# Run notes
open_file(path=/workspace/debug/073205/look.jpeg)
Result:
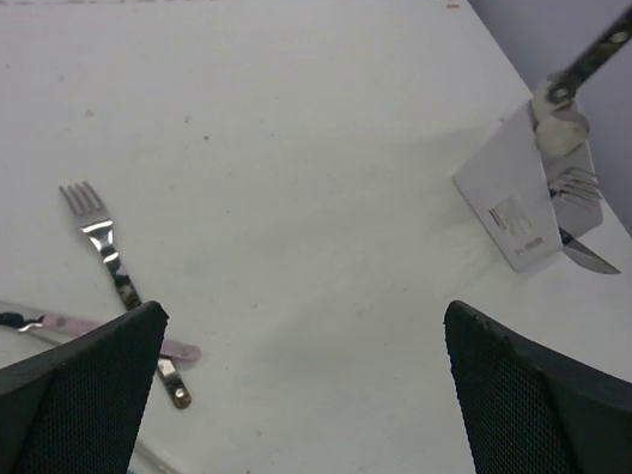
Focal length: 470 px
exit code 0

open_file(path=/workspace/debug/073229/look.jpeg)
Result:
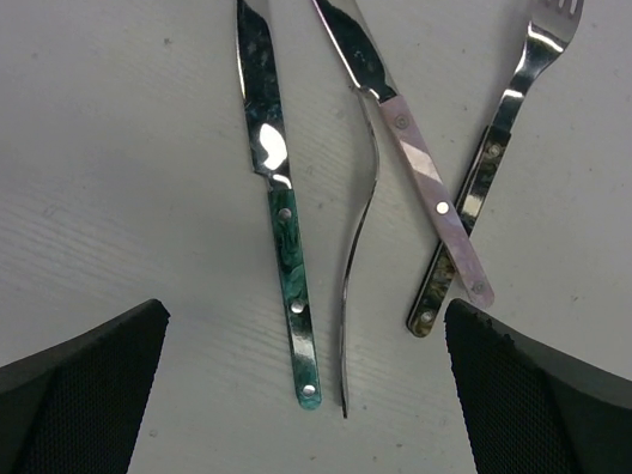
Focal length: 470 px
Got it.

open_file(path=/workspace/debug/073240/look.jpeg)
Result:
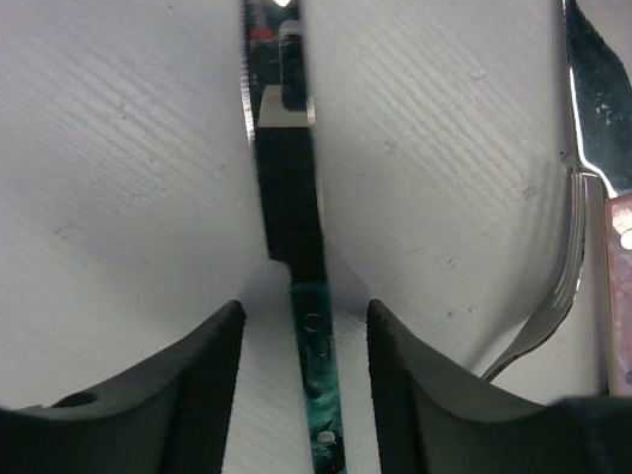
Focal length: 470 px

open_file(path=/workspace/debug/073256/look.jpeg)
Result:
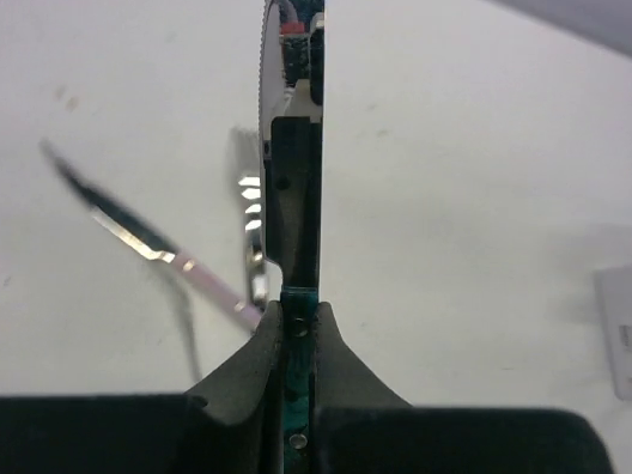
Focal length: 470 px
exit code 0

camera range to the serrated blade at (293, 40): 11.7 centimetres
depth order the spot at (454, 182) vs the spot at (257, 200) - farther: the spot at (454, 182)
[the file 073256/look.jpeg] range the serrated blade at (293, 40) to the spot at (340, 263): 28.6 centimetres
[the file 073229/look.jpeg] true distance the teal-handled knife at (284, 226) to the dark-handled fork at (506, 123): 12.4 centimetres
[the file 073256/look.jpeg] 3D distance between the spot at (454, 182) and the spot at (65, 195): 34.2 centimetres
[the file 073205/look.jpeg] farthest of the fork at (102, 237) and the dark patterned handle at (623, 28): the fork
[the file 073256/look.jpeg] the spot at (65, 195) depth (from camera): 32.2 centimetres
